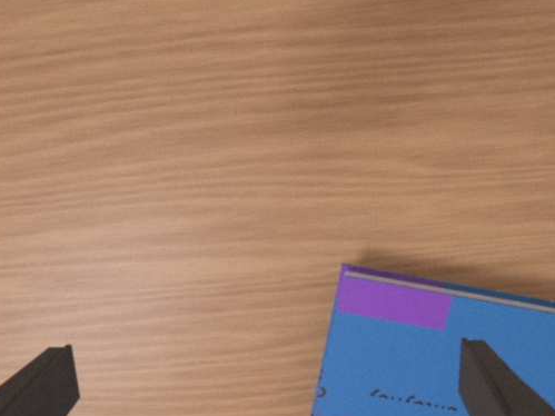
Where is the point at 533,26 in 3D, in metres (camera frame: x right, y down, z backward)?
(0.075, -0.053, -0.130)

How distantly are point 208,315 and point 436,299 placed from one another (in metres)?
0.076

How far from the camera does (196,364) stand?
16.9cm

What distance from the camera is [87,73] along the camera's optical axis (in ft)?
0.482

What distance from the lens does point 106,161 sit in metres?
0.153

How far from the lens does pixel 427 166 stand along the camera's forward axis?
144 mm

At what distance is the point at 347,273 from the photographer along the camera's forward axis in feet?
0.500

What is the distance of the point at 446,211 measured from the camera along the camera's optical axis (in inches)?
5.77

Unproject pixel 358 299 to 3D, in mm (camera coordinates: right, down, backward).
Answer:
(25, 29, -145)

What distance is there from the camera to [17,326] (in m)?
0.172

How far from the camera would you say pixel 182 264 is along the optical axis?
0.160 m

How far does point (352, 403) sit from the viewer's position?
0.508ft

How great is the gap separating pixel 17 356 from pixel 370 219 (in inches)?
5.29

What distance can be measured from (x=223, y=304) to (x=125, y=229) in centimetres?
4.1

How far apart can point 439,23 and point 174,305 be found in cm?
12.4

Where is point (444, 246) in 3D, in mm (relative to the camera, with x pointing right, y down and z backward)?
(54, 13, -150)
